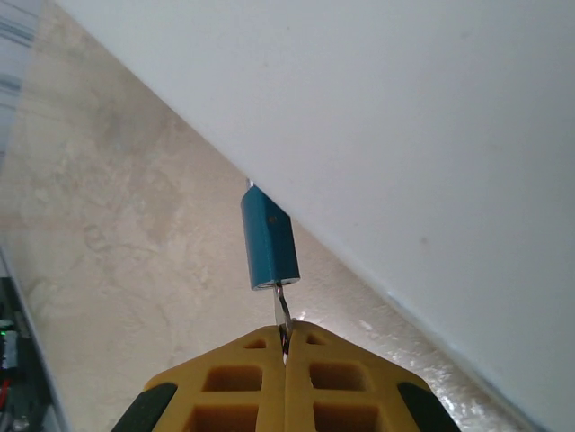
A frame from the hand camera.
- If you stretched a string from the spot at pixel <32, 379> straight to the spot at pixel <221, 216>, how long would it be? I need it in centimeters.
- It's about 27.9 centimeters.
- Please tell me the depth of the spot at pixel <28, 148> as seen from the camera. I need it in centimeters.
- Its depth is about 43.4 centimeters.
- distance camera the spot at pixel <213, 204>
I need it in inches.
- Looks like 7.5 inches.
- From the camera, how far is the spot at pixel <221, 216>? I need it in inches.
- Its depth is about 7.3 inches.
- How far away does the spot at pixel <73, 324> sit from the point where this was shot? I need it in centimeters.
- Looks like 29.4 centimeters.
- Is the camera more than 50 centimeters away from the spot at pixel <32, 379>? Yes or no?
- no
